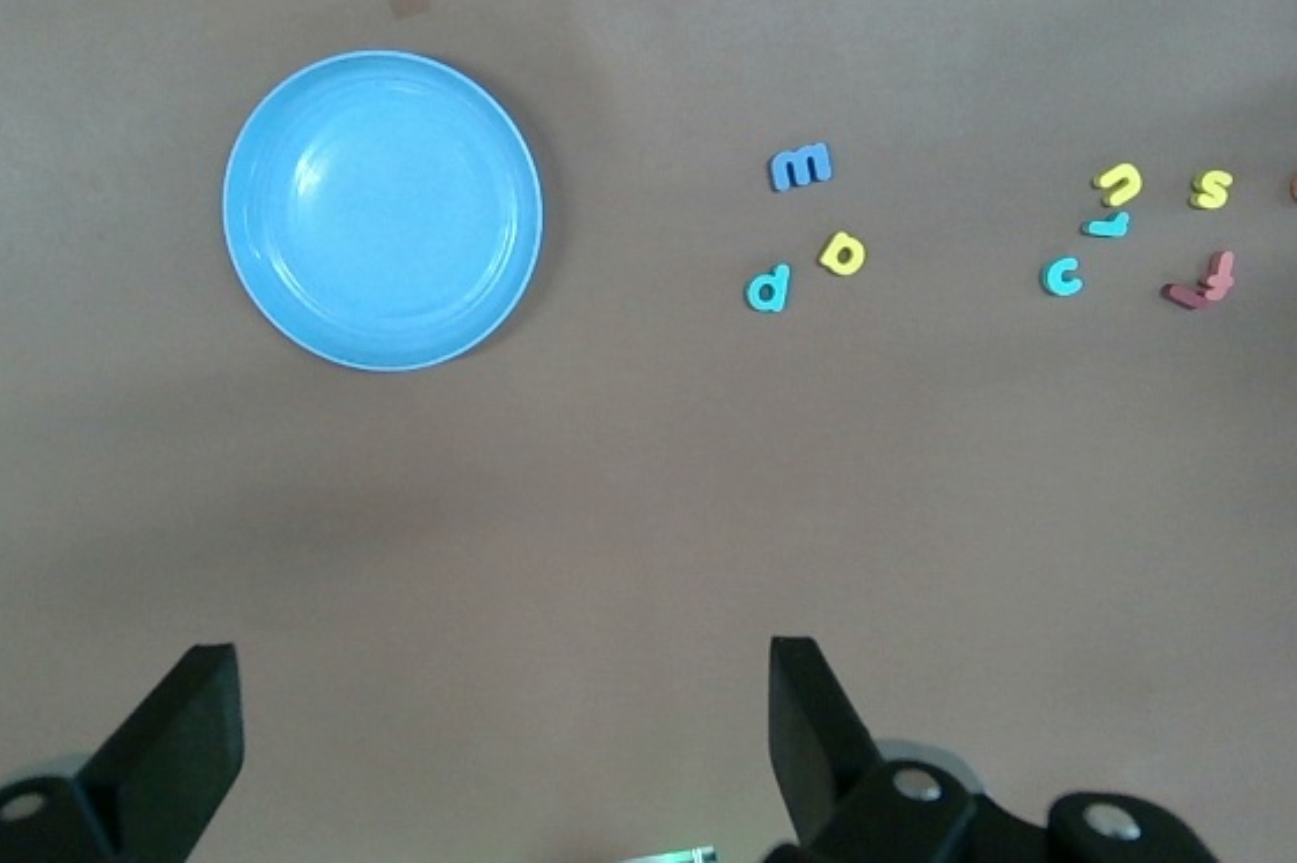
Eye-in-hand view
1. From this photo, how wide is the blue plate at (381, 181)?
My estimate is 7.7 in.
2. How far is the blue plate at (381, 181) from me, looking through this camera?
It's roughly 22.2 in from the lens.
